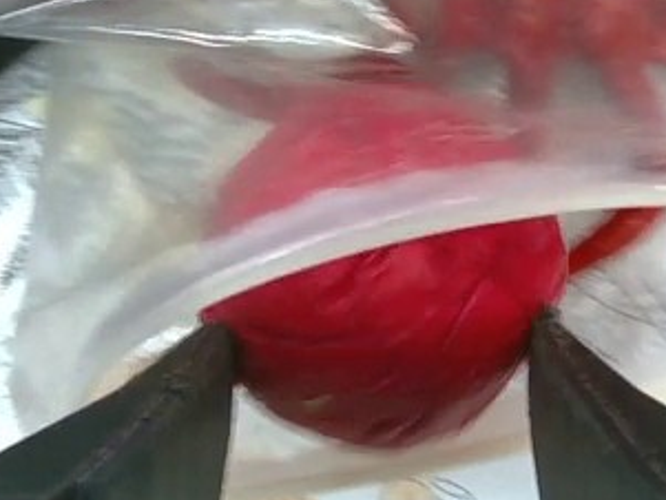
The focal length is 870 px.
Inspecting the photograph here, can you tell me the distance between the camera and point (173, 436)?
0.354ft

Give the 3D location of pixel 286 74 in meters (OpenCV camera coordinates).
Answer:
(-0.011, -0.041, 0.204)

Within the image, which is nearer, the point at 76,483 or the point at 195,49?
the point at 76,483

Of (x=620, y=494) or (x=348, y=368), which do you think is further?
(x=348, y=368)

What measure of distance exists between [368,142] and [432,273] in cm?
2.5

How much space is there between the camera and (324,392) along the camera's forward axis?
0.142 meters

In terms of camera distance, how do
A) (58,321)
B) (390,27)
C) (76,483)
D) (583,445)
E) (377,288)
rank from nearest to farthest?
1. (76,483)
2. (583,445)
3. (377,288)
4. (390,27)
5. (58,321)

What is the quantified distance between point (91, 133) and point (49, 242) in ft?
0.112

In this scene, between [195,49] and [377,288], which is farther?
[195,49]

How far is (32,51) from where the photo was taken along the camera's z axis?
234 millimetres

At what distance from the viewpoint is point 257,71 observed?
206 millimetres

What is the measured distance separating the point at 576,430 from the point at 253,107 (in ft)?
0.404

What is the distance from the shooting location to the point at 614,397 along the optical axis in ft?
0.346

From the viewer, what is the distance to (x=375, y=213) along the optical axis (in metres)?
0.134

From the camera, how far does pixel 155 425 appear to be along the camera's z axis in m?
0.101

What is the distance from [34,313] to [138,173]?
56 millimetres

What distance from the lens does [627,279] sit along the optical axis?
0.656 feet

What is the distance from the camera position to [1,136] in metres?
0.248

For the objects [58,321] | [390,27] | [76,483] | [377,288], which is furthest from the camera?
[58,321]

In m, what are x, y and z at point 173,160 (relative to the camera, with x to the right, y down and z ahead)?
(-0.040, -0.023, 0.224)

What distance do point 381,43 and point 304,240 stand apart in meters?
0.083

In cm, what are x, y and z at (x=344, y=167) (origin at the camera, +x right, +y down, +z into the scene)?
(0.2, -1.3, 14.1)
